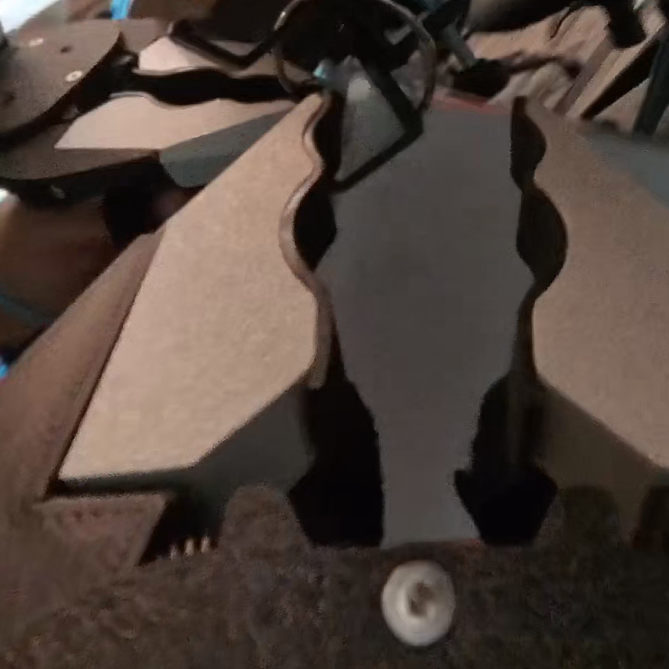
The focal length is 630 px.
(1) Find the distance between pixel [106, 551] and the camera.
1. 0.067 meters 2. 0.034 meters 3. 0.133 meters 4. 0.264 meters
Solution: 1.
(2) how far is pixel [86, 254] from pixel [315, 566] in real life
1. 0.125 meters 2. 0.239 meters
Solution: 2.
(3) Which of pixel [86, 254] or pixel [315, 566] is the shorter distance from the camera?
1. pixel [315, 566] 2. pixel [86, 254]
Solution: 1.
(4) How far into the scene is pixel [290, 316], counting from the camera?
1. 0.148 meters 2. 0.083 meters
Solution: 2.
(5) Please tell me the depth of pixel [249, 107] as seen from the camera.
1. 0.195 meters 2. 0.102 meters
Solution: 1.
